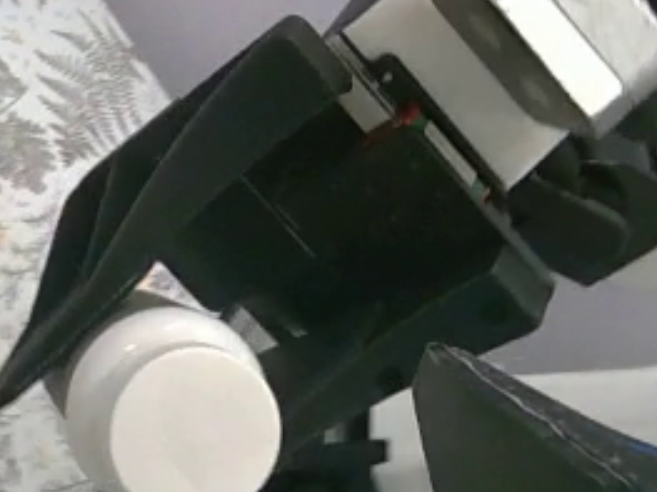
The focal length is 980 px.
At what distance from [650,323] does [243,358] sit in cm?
65.1

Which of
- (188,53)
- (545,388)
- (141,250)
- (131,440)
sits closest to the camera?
(131,440)

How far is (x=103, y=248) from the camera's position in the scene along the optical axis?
0.838ft

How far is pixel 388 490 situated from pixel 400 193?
32.7 cm

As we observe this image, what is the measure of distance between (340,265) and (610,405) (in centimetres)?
29.6

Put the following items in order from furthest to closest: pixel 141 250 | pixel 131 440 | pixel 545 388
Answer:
1. pixel 545 388
2. pixel 141 250
3. pixel 131 440

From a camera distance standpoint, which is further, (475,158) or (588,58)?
(475,158)

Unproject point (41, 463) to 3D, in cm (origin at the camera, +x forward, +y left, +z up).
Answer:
(53.5, 16.1, -12.3)

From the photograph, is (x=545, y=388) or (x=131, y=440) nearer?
(x=131, y=440)

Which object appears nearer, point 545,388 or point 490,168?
point 490,168

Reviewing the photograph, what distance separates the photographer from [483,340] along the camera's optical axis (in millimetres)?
259

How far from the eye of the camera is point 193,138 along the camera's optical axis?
23.9 centimetres

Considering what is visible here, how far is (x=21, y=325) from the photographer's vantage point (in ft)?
1.834

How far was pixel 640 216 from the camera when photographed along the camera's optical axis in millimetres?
350

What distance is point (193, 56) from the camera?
0.794 m

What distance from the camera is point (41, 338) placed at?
0.783 feet

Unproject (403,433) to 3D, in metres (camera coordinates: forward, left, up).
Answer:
(0.545, -0.039, -0.101)

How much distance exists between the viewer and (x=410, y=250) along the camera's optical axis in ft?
0.878

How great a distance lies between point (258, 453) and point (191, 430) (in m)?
0.016

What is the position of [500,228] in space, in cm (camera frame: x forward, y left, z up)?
(25.6, -4.2, 0.4)

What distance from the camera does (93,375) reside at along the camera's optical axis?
0.717 ft

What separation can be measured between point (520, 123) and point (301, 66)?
5.8cm
